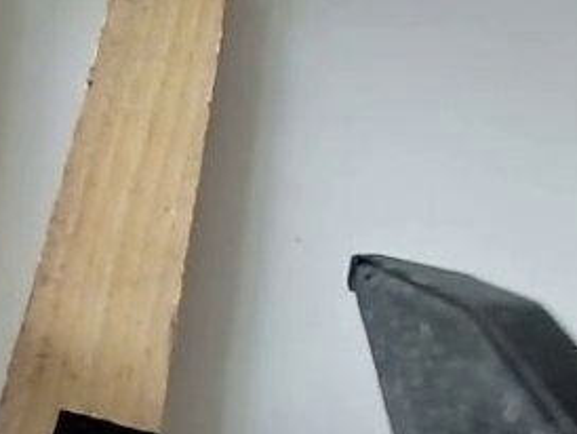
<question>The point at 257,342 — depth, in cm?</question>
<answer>11.6</answer>
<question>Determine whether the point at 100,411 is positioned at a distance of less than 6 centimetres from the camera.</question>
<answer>no</answer>
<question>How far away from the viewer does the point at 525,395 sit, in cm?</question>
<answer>6.4</answer>
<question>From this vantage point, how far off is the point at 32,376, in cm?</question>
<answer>9.0</answer>
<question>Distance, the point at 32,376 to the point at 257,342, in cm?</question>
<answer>4.2</answer>
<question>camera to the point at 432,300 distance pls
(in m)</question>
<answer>0.080</answer>
